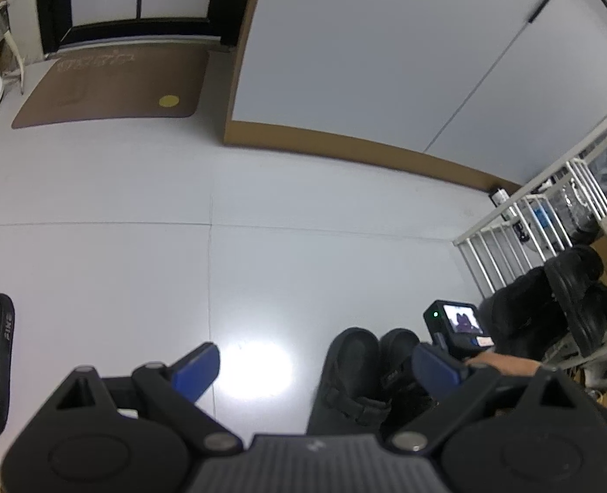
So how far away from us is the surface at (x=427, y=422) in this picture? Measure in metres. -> 0.064
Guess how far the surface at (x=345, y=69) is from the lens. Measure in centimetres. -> 55.8
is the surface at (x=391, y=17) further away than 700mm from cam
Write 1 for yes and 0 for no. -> 0
